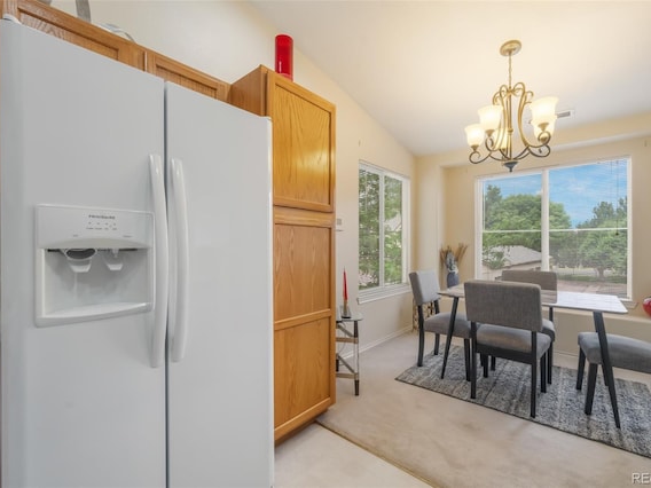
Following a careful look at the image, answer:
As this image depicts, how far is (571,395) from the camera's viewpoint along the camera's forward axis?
2.35m

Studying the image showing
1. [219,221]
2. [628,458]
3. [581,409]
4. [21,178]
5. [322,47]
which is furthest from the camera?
[322,47]

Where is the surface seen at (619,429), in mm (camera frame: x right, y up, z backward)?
(1957, -1232, -1915)

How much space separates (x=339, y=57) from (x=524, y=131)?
2344 millimetres

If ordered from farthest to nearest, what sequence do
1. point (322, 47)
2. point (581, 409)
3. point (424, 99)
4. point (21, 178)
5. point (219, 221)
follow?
1. point (424, 99)
2. point (322, 47)
3. point (581, 409)
4. point (219, 221)
5. point (21, 178)

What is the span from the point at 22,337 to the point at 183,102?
0.85m

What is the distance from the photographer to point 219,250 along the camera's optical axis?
120 cm

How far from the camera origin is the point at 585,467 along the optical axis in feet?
5.33

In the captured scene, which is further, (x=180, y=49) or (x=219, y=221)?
(x=180, y=49)

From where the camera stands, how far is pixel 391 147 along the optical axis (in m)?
3.98

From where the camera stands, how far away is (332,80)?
309cm

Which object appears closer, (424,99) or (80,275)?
(80,275)

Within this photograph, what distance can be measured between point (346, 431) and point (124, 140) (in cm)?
204

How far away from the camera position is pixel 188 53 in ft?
6.52

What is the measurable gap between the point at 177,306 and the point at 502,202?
435 cm

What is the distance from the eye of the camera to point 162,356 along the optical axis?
1.02 meters

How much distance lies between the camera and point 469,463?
1.70m

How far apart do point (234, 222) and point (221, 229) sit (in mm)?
63

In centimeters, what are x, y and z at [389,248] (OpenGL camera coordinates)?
(87, -6, -405)

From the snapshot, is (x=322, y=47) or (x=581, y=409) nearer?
(x=581, y=409)

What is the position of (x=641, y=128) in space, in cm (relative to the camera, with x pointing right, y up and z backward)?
(314, 114, -286)

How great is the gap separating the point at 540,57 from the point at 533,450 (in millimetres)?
2878

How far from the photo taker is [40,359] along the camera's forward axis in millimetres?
833
